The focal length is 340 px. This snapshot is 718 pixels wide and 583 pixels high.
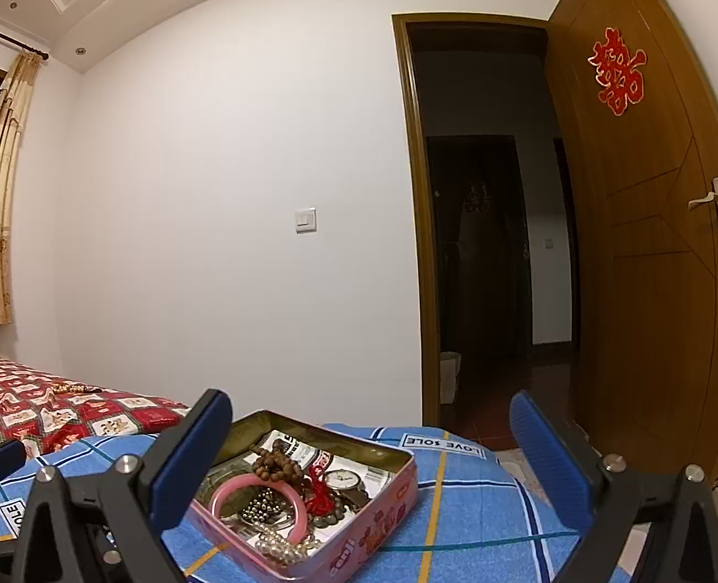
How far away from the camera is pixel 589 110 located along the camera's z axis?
969mm

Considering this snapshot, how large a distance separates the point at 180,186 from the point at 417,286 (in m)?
1.178

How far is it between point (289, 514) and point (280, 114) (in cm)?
146.9

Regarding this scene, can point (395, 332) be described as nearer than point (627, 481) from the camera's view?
No

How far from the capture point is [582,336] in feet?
4.359

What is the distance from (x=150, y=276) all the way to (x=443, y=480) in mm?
1620

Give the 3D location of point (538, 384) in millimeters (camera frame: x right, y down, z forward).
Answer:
(1285, 667, 2103)

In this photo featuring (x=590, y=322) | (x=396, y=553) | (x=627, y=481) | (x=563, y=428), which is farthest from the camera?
(x=590, y=322)

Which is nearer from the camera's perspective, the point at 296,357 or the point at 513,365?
the point at 296,357

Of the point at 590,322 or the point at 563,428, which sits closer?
the point at 563,428

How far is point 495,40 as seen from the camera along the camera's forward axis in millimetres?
1247

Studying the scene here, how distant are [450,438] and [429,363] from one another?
95.5 cm

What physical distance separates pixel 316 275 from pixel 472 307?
1811mm

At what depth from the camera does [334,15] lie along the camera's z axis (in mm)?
1231

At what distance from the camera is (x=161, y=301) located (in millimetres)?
1418

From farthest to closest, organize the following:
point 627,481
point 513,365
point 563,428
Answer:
point 513,365 > point 563,428 > point 627,481

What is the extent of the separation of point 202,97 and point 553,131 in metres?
2.906

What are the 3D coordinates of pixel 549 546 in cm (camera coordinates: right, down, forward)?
(12.5, 16.9, 14.7)

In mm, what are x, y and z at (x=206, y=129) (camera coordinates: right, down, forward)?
(-732, -773, 1349)

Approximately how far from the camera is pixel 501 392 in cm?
201.8

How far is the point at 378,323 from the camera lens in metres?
1.294

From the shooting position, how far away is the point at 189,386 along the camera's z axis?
1422 mm

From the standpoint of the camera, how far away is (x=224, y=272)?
4.481 ft
